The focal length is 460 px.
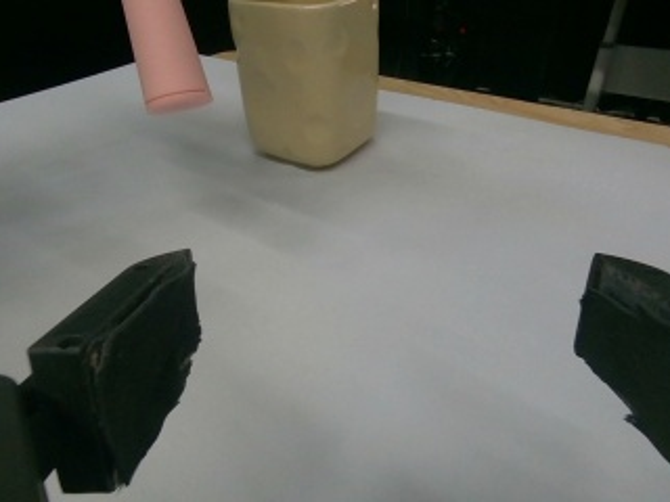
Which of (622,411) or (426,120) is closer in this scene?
(622,411)

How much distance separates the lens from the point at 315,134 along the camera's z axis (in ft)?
1.032

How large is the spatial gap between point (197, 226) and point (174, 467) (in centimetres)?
15.6

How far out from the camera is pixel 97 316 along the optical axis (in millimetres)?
68

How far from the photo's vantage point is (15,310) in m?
0.234

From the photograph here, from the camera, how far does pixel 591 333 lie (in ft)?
0.286

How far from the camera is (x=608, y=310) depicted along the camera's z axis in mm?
83

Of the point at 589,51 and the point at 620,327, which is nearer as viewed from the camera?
the point at 620,327

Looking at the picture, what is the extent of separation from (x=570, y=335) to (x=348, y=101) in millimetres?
206

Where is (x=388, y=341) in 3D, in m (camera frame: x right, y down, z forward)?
(0.024, 0.041, 0.206)

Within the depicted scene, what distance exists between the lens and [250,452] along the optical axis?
16.8 centimetres

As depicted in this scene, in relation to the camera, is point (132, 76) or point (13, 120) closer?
point (13, 120)

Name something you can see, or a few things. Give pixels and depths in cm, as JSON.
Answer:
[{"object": "cream-coloured squarish plastic cup", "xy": [308, 80], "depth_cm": 29.2}]

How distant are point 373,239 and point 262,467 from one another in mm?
143

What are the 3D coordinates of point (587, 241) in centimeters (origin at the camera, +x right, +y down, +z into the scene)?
(14.4, -0.5, 25.6)

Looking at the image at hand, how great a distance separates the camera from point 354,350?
20.3 centimetres

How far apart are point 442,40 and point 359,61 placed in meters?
1.660

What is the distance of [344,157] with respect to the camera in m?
0.341
